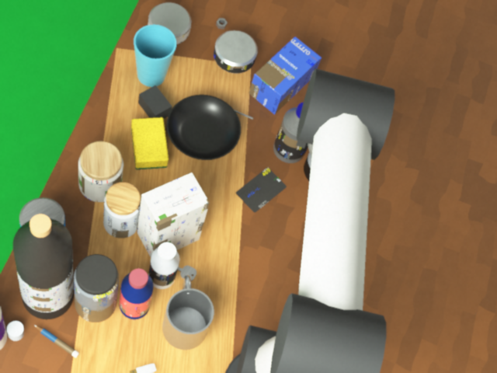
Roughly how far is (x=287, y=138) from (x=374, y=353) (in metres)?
0.785

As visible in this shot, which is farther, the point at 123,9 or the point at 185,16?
the point at 123,9

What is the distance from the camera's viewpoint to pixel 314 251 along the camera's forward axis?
1.098 metres

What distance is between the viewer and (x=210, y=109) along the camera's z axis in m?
1.833

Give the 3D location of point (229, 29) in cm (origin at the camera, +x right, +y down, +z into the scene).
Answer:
(-3.9, -31.9, 193.4)

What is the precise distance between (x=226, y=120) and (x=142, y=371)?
514 mm

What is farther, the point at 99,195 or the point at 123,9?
the point at 123,9

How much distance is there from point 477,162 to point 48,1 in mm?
1655

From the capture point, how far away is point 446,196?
1.842 meters

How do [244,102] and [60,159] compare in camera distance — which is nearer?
[60,159]

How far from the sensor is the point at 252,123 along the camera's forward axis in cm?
184.7

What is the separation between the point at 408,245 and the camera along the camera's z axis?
1784 millimetres

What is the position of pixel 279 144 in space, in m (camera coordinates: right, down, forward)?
(0.059, -0.080, 1.784)

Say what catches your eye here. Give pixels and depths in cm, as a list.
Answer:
- mug [187, 317]: 165.2 cm
- box [284, 75]: 182.0 cm

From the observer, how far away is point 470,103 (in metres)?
1.947

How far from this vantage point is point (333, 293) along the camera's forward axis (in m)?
1.055

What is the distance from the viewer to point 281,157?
5.944 feet

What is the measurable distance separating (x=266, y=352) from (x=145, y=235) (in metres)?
0.441
